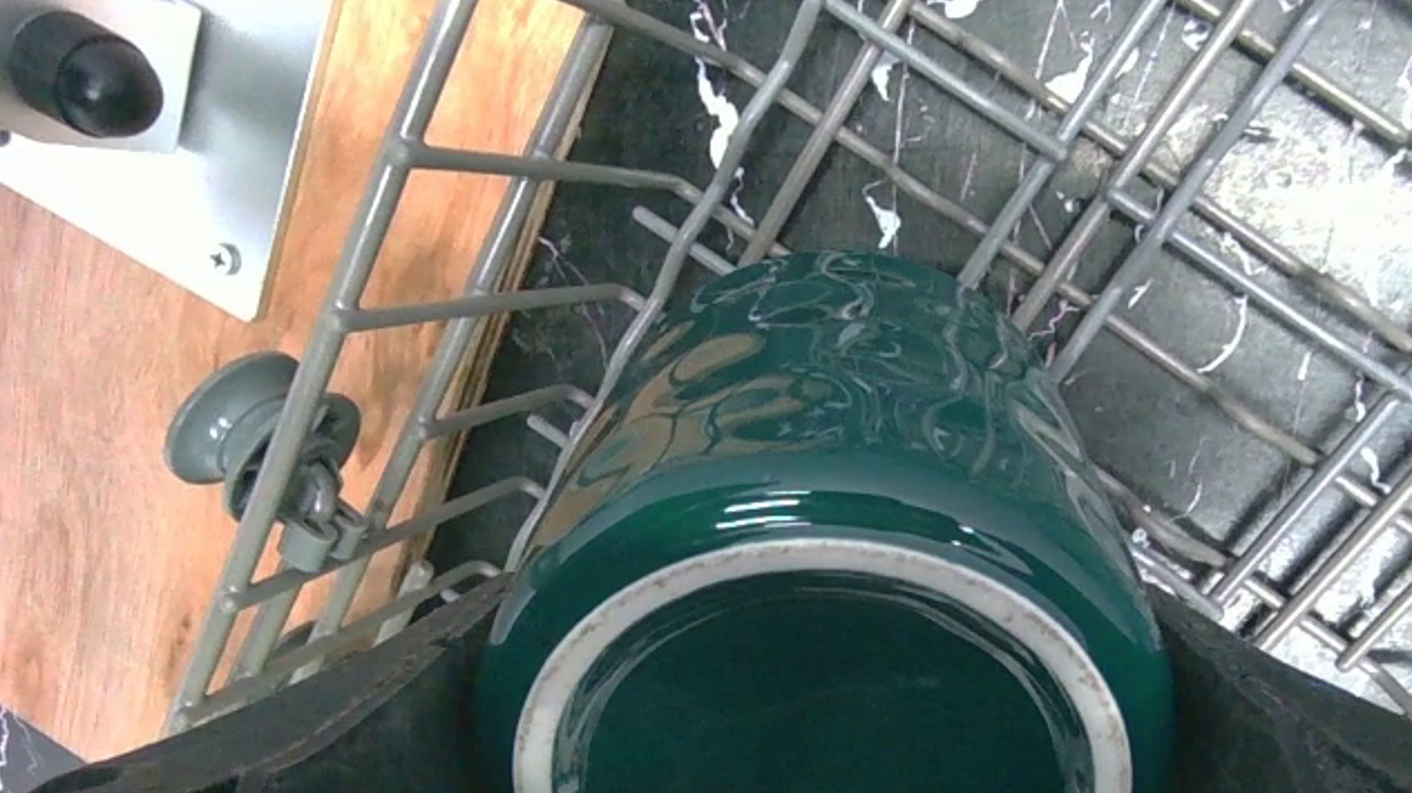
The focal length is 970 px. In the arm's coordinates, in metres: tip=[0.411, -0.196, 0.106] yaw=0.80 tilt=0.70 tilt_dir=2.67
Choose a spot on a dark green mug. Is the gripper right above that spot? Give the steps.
Dark green mug: pixel (823, 615)
Spot straight below the gripper: (829, 604)
Error right in the picture ≈ 0.012 m
Error up in the picture ≈ 0.016 m
Picture right, in the arm's axes = (cos(yaw), sin(yaw)) = (cos(0.80), sin(0.80)) = (0.697, 0.717)
Picture up, in the arm's axes = (-sin(yaw), cos(yaw)) = (-0.717, 0.697)
Move = error right · picture right + error up · picture up = 0.012 · (0.697, 0.717) + 0.016 · (-0.717, 0.697) = (-0.003, 0.020) m
New position = tip + move = (0.411, -0.196) + (-0.003, 0.020) = (0.408, -0.176) m
Length of the move = √((-0.003)² + 0.020²) = 0.02022 m
Lined up (within 0.02 m)? 0.02022 ≥ 0.02, so no
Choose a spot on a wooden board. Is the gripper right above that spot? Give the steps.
Wooden board: pixel (50, 434)
Spot straight below the gripper: (829, 604)
Error right in the picture ≈ -0.254 m
Error up in the picture ≈ 0.007 m
Picture right, in the arm's axes = (cos(yaw), sin(yaw)) = (cos(0.80), sin(0.80)) = (0.697, 0.717)
Picture up, in the arm's axes = (-sin(yaw), cos(yaw)) = (-0.717, 0.697)
Move = error right · picture right + error up · picture up = -0.254 · (0.697, 0.717) + 0.007 · (-0.717, 0.697) = (-0.182, -0.177) m
New position = tip + move = (0.411, -0.196) + (-0.182, -0.177) = (0.229, -0.373) m
Length of the move = √((-0.182)² + (-0.177)²) = 0.254 m
Lined up (within 0.02 m)? 0.254 ≥ 0.02, so no
